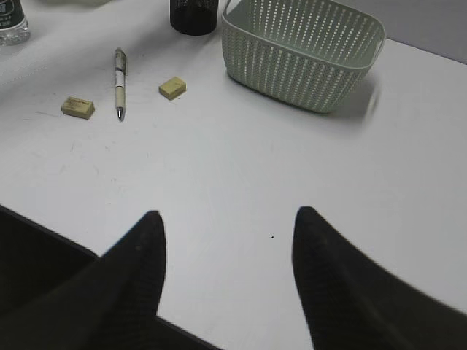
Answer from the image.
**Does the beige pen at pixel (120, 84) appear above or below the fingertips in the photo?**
Above

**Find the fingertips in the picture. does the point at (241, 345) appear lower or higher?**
Lower

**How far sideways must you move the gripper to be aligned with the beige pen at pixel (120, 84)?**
Left by 13.9 centimeters

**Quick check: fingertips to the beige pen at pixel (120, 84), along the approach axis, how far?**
37.9 centimeters

